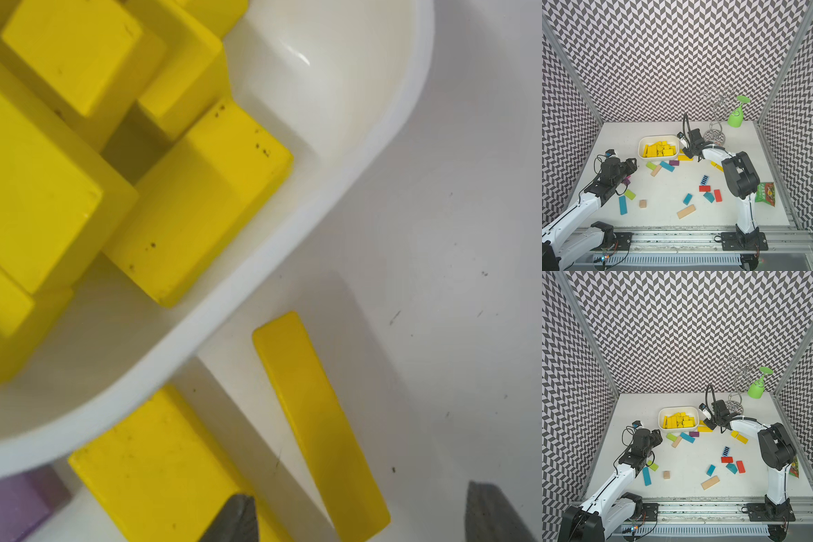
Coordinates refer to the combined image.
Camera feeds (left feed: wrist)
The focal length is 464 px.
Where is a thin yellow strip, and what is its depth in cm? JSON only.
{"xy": [317, 425], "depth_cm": 13.9}
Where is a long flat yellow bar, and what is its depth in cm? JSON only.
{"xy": [165, 475], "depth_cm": 13.3}
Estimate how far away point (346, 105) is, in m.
0.174
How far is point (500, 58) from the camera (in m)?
0.219
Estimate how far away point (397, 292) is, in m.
0.179
